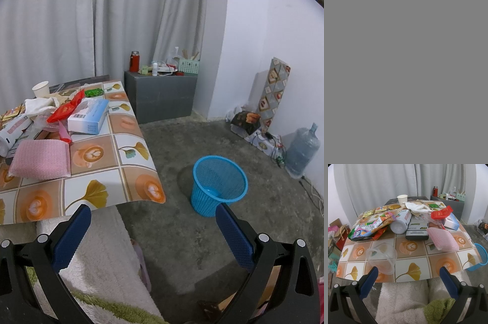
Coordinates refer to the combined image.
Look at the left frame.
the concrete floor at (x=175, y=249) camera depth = 55.4 centimetres
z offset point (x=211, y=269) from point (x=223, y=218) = 40.5 centimetres
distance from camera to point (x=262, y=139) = 108.1 centimetres
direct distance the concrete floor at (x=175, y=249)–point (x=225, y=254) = 23.7 centimetres
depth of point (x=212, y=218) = 67.0 centimetres
